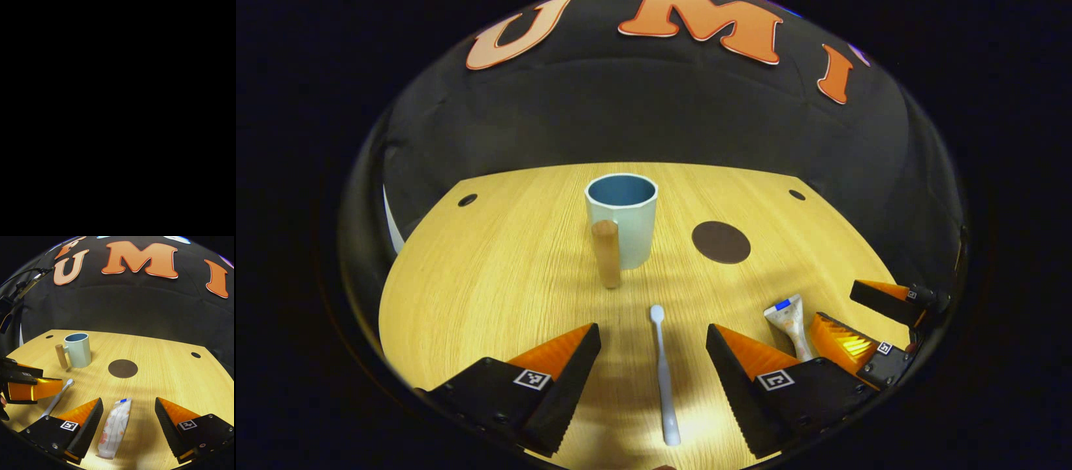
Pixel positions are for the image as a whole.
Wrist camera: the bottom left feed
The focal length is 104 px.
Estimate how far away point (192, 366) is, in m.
0.326
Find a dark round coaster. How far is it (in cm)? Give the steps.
Position in the image: (122, 368)
Endpoints: (108, 368), (137, 368)
Size in pixels = 137 - 108 = 29 px
Physical size ≈ 8.7 cm
Depth = focal length * physical size / size in pixels = 104 * 8.7 / 29 = 31.2 cm
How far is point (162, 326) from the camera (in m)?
0.455
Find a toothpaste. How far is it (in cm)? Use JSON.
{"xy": [113, 427], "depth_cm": 13.0}
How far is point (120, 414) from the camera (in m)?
0.154
